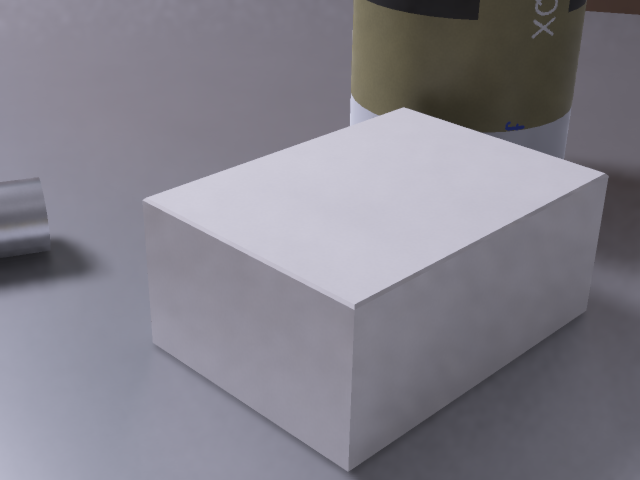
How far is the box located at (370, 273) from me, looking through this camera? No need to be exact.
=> 9 inches
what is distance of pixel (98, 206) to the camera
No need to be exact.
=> 15 inches
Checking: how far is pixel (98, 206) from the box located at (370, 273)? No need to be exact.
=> 7 inches
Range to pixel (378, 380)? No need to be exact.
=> 10 inches
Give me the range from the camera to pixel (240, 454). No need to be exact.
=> 10 inches
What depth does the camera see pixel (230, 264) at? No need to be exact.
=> 10 inches
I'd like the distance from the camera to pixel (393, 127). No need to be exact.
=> 13 inches
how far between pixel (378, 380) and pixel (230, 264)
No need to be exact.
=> 2 inches
